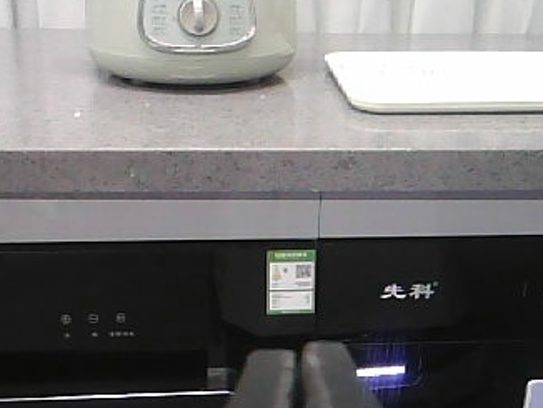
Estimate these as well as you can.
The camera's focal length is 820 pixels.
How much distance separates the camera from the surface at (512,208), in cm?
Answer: Roughly 74 centimetres
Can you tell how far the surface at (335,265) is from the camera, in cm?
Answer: Roughly 76 centimetres
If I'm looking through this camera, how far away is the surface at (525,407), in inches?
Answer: Roughly 32 inches
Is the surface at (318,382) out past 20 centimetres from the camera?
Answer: No
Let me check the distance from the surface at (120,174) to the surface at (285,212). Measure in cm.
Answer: Roughly 15 centimetres
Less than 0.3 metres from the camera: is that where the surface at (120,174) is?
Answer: No
